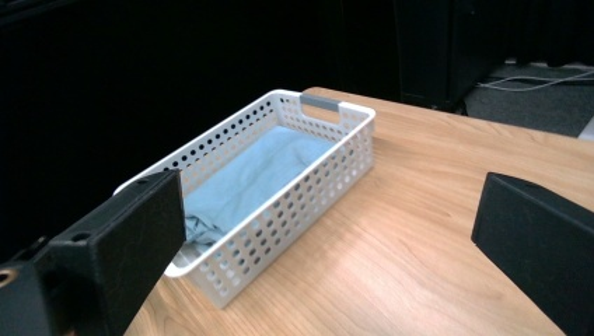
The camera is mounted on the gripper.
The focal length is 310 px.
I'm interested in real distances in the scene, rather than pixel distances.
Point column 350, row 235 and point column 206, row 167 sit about 24.8 cm from each other.
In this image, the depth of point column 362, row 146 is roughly 37.9 cm.
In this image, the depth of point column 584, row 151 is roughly 34.7 cm.
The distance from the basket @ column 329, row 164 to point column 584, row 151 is 29.4 cm.
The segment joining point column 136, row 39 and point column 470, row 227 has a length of 102.7 cm.
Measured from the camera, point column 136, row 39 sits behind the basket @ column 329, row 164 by 59.2 cm.
